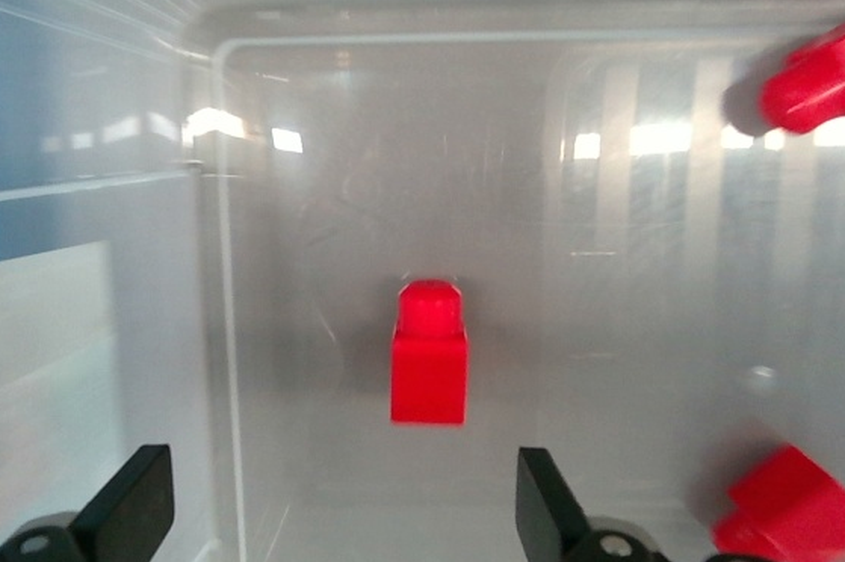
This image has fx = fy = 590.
How far do I need to slide sideways to line up with the red block in cm?
Maybe 3.0 cm right.
what's the forward distance to the red block from the fingertips along the tool axis
Give it in cm.
About 7.0 cm.
From the gripper's perspective, how far above or below its aim is the red block in cm?
A correction of 2.0 cm up.
